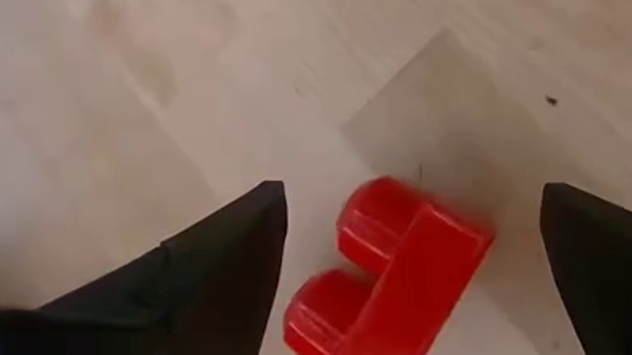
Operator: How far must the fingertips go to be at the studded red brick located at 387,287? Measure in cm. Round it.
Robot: 3
